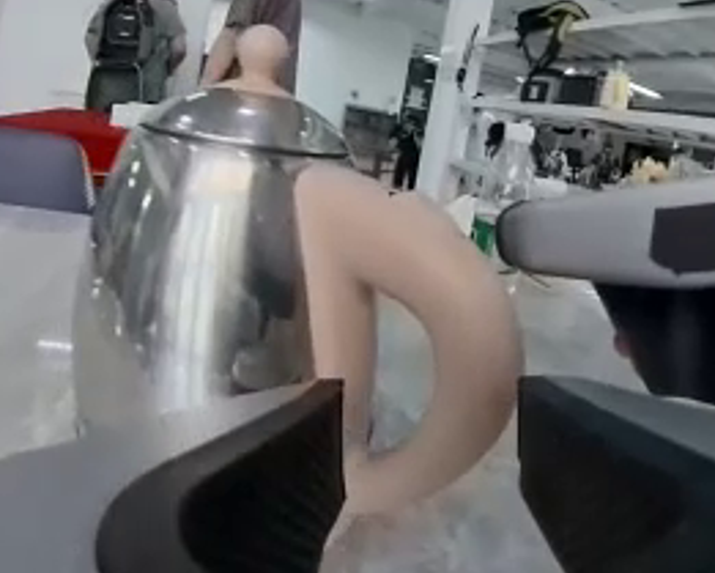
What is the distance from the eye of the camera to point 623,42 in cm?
150.3

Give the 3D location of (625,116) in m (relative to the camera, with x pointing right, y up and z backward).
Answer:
(1.044, 0.629, -1.300)

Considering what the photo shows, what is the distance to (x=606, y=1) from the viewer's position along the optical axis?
9.843 ft

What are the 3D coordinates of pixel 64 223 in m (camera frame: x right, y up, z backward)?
(-0.353, 0.058, -0.461)

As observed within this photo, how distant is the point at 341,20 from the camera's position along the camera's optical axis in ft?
15.611

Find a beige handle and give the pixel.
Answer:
(417, 338)

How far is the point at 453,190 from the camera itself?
9.615ft

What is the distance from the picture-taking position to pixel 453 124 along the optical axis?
260.3 centimetres

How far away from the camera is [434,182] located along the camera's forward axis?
9.295ft

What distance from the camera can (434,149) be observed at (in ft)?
9.115

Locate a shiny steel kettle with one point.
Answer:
[190,267]

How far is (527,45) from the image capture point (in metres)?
1.755

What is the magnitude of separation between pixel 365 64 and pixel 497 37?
3533mm
